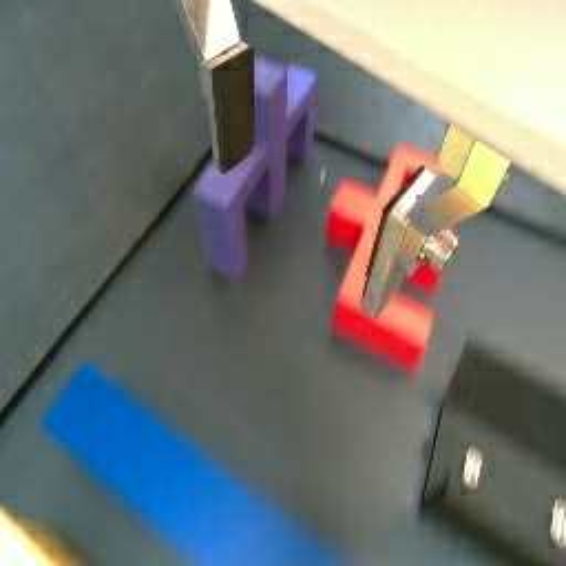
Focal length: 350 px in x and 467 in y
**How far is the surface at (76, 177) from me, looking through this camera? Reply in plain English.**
Roughly 11.3 in.

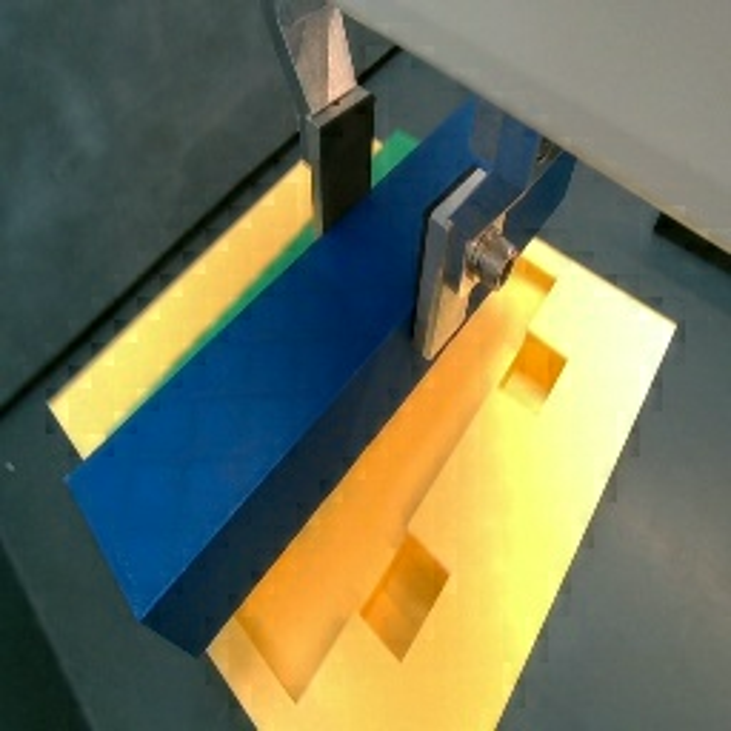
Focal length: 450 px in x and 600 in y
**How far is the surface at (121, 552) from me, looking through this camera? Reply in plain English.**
Roughly 3.8 in.

